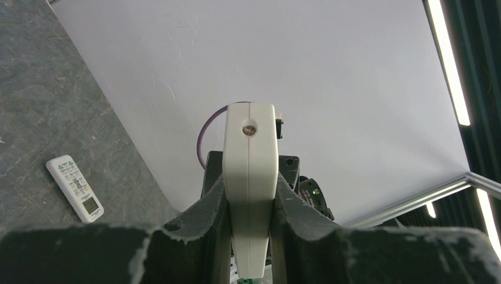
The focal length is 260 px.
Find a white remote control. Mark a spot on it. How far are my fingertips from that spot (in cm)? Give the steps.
Where the fingertips would meet: pixel (251, 174), depth ≈ 14.9 cm
White remote control: pixel (61, 165), depth ≈ 44.9 cm
Forward = object depth - fingertip depth = 44.9 - 14.9 = 30.0 cm
Right of the fingertips ≈ -34.1 cm
Down from the fingertips ≈ 2.3 cm
Distance = sqrt(forward^2 + right^2 + down^2) = sqrt(30.0^2 + (-34.1)^2 + 2.3^2) = 45.5 cm
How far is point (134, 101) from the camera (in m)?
0.759
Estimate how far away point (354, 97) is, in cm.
77.4
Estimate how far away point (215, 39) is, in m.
0.731
